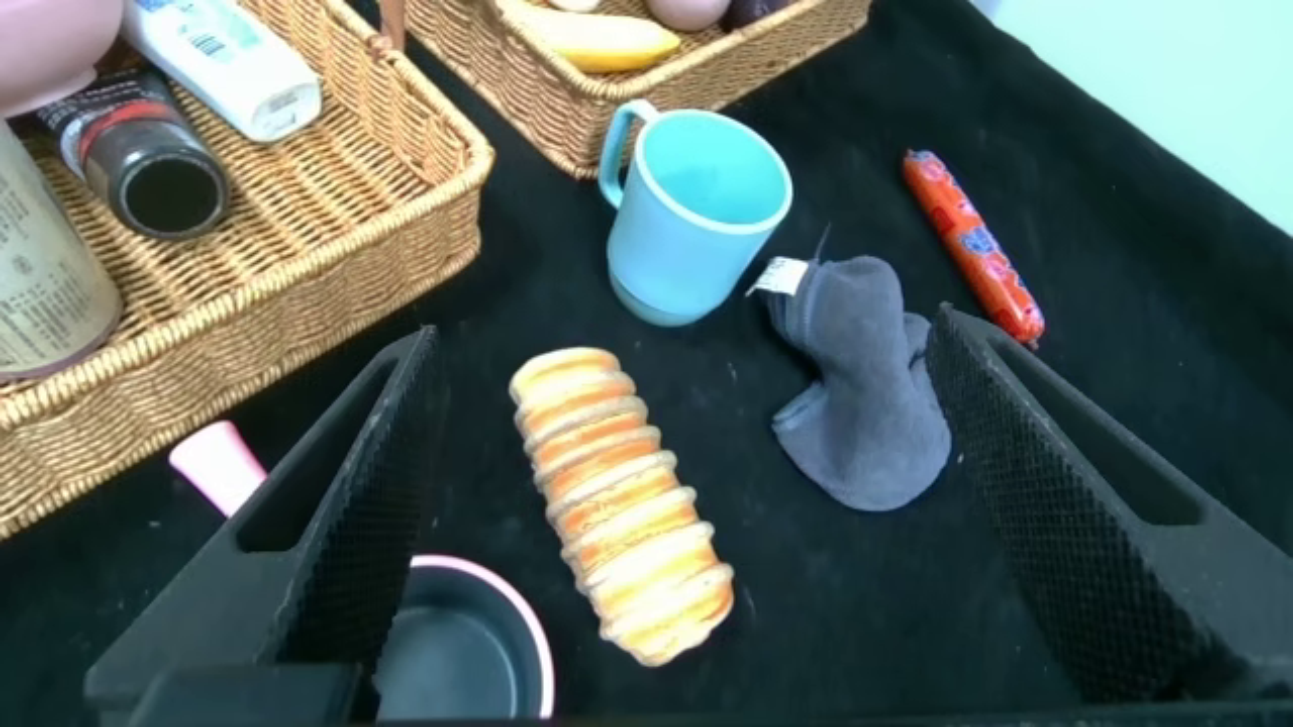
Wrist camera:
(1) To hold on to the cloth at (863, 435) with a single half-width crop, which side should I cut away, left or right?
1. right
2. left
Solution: 2.
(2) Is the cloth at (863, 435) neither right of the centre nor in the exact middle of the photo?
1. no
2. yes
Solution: 1.
